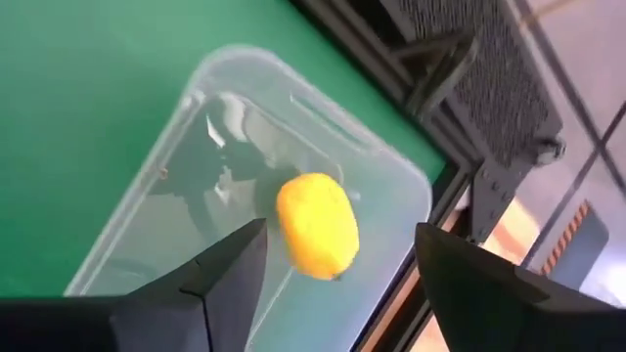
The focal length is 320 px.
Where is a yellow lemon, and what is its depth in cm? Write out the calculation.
Position in the image: (316, 214)
Edge pixels: (303, 174), (335, 277)
Span in the image = √((335 − 303)² + (277 − 174)²) = 108 px
True span ≈ 6.2 cm
Distance from the camera = focal length × true span ÷ span in the image = 320 × 6.2 ÷ 108 = 18.4 cm
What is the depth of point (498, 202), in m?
0.298
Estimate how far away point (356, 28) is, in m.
0.208
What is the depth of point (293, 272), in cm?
23.9
